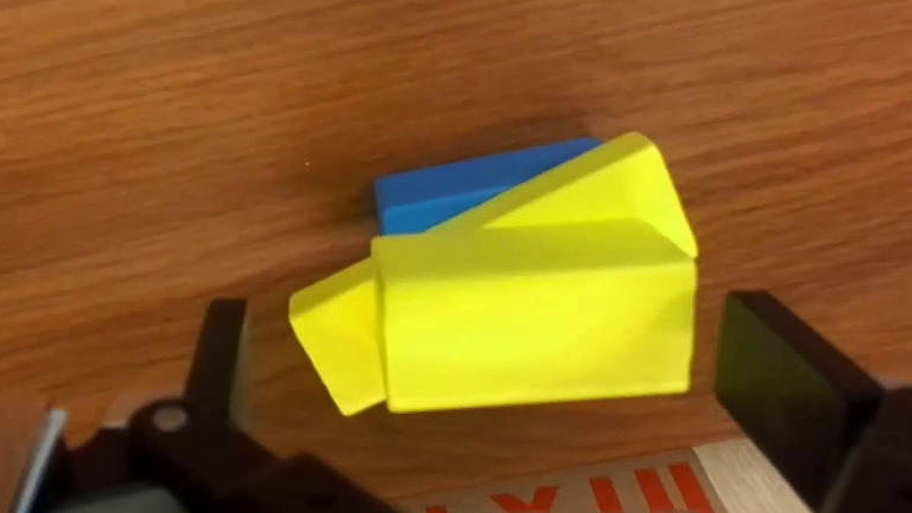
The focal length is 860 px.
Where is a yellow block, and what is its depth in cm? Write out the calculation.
Position in the image: (537, 314)
Edge pixels: (383, 324), (693, 304)
Apparent size = √((693 − 383)² + (324 − 304)²) = 311 px
Actual size ≈ 5.9 cm
Distance from the camera = focal length × actual size ÷ apparent size = 860 × 5.9 ÷ 311 = 16.3 cm
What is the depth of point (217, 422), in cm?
11.4
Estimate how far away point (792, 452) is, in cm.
13.6
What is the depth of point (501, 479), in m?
0.270
